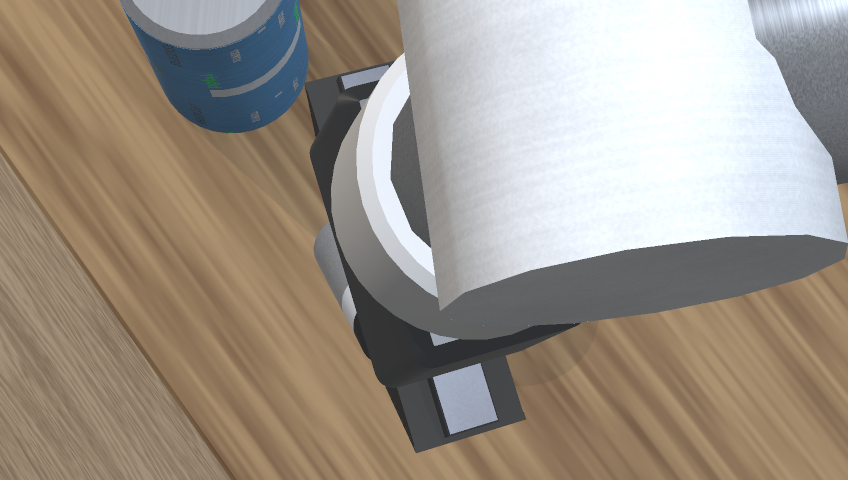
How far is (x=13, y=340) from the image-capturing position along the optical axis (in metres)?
1.648

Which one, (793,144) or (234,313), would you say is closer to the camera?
(793,144)

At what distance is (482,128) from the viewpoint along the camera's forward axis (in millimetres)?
271

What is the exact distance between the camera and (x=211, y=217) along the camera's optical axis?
0.717 m

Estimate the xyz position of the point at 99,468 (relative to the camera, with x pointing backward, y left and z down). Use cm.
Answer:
(-162.2, 31.7, 22.3)

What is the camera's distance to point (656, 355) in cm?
70.6

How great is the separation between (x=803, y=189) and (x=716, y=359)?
44.8 centimetres

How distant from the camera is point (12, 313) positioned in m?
1.653

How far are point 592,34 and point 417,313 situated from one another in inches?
5.23

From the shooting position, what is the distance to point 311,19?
0.736 meters

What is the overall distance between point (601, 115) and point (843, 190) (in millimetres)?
487

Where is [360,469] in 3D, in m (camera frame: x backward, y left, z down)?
(-0.695, 0.027, 0.096)

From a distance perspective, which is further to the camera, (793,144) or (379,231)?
(379,231)

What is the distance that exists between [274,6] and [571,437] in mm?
223

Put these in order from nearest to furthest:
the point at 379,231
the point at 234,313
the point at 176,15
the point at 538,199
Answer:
the point at 538,199
the point at 379,231
the point at 176,15
the point at 234,313

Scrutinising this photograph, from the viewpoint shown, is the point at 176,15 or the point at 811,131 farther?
the point at 176,15

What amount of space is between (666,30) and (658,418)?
455 mm

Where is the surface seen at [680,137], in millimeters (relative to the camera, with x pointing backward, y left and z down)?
(-259, -40, -16)

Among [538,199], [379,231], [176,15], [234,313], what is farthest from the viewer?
[234,313]

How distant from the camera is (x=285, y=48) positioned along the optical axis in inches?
25.87

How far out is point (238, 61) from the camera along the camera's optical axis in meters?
0.631

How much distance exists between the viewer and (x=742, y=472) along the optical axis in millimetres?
696

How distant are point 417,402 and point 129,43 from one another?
1.067ft
